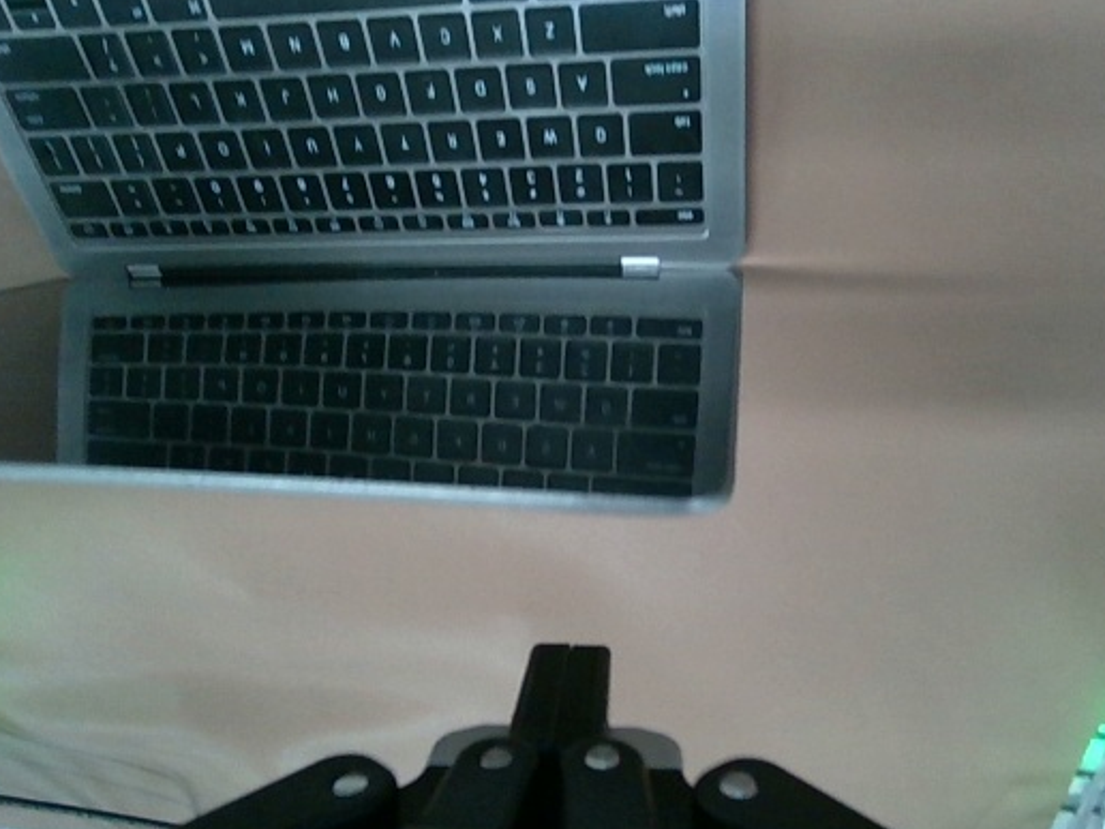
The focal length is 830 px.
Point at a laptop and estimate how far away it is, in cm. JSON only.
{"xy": [373, 153], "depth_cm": 31.9}
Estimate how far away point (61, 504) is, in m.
0.470
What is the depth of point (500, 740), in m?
0.120
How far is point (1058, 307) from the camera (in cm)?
33.0
